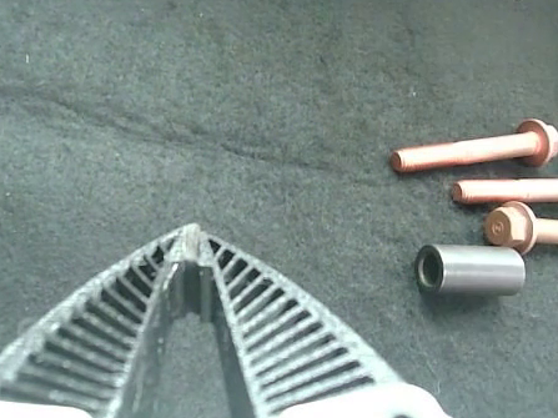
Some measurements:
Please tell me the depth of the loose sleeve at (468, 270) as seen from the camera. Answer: Looks like 7.5in.
